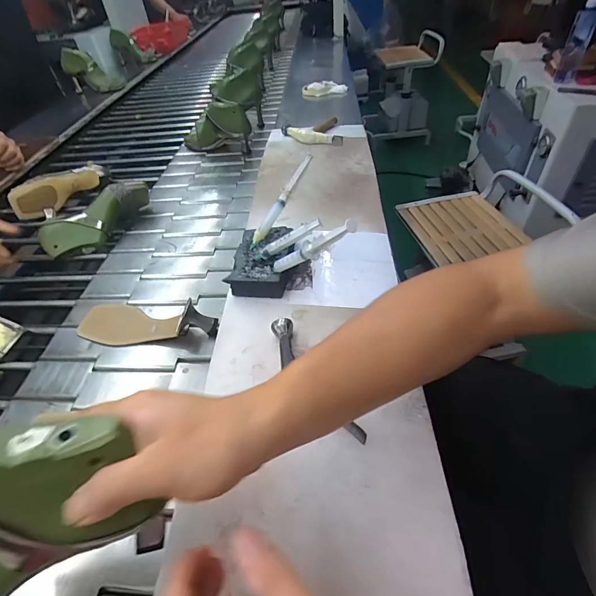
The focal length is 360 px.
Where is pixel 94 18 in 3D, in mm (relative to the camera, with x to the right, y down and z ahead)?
(-1176, -1614, 1958)

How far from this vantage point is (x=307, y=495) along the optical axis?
34.3cm

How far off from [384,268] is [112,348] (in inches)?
17.10

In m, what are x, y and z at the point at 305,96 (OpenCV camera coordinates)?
(0.026, -0.691, 1.188)

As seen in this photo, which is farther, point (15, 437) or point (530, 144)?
point (530, 144)

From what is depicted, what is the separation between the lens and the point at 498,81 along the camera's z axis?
4.988 feet

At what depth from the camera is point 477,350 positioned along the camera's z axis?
337mm

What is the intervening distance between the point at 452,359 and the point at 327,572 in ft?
0.669

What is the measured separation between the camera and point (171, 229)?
0.761 m

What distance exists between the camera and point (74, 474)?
21.9 cm

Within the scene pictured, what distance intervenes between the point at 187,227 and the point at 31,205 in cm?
39.0

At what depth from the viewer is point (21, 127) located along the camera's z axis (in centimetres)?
172.8

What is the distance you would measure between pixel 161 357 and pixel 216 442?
0.346m

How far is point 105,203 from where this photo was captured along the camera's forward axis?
73.3cm

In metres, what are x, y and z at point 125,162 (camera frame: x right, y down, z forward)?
(-0.528, -0.415, 1.063)

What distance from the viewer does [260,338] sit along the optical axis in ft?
1.554

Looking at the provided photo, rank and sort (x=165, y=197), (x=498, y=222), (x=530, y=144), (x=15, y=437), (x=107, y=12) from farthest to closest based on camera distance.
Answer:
(x=107, y=12) → (x=530, y=144) → (x=498, y=222) → (x=165, y=197) → (x=15, y=437)

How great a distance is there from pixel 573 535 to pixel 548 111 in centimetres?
141.7

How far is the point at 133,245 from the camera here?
73.5 cm

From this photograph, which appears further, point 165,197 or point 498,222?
point 498,222

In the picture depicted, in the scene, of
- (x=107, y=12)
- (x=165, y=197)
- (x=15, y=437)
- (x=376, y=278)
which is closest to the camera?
(x=15, y=437)

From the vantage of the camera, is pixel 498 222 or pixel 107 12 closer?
pixel 498 222

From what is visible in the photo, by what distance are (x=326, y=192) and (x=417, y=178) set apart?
1.603 metres
